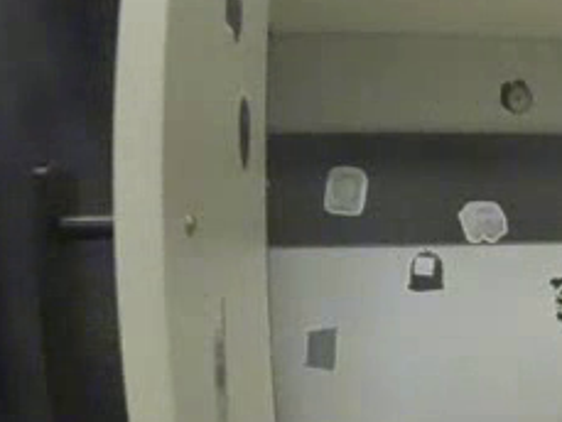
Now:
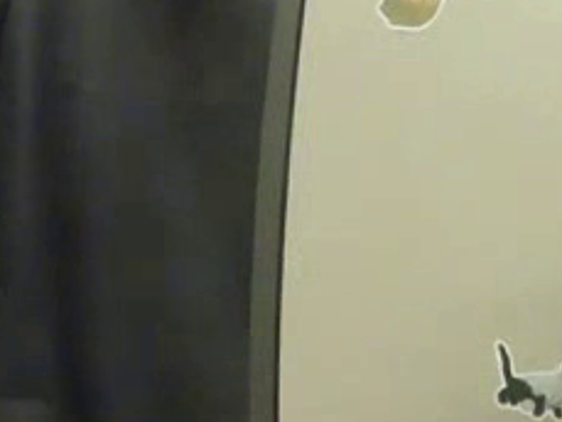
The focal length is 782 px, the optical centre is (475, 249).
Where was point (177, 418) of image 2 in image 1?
[100, 393]
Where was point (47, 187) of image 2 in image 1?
out of view
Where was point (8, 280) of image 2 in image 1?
out of view
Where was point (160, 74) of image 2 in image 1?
[59, 48]
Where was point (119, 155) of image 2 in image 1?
[21, 132]
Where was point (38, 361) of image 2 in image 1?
out of view
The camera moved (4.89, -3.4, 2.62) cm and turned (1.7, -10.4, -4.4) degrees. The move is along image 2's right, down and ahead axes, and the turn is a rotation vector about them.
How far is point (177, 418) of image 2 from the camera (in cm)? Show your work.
Same point in image 1: (100, 393)
Lens distortion: too large to triangulate
Depth ≈ 75.8 cm
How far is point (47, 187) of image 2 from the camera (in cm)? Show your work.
Same point in image 1: out of view, so can't triangulate
Depth ≈ 72.1 cm
